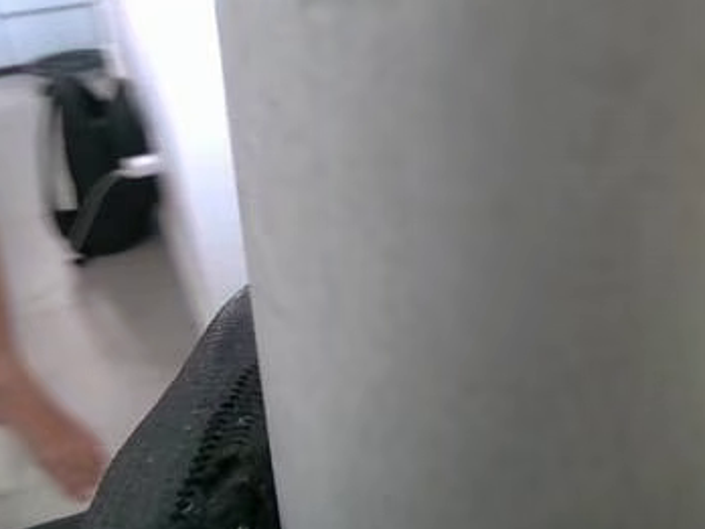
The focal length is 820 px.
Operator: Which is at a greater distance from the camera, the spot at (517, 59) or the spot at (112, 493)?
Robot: the spot at (112, 493)
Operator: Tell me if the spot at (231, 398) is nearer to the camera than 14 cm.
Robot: yes
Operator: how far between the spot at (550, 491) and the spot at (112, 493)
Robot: about 3.4 cm
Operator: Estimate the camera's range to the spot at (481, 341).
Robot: about 5.0 cm
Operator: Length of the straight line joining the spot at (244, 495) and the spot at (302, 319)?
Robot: about 1.7 cm
